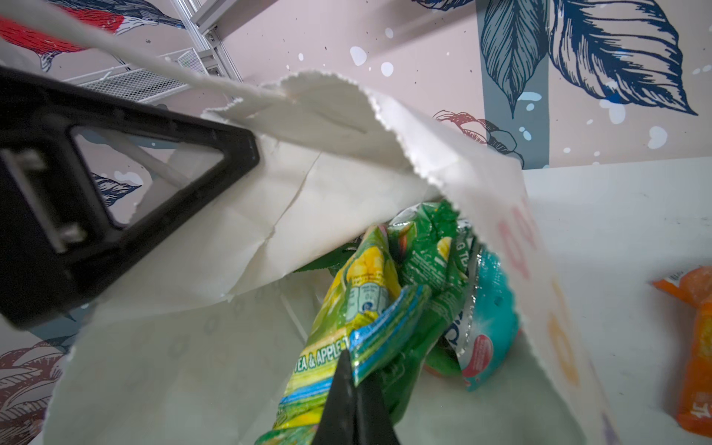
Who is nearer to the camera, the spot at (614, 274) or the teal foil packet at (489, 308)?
the teal foil packet at (489, 308)
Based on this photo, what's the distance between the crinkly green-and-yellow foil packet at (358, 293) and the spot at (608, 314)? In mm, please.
about 258 millimeters
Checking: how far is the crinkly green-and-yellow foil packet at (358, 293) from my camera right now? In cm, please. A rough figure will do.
about 10 centimeters
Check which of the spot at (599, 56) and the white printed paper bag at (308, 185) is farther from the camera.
the spot at (599, 56)
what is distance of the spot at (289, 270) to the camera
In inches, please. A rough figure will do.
about 5 inches
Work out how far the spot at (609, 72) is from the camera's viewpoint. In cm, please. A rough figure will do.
about 32 centimeters
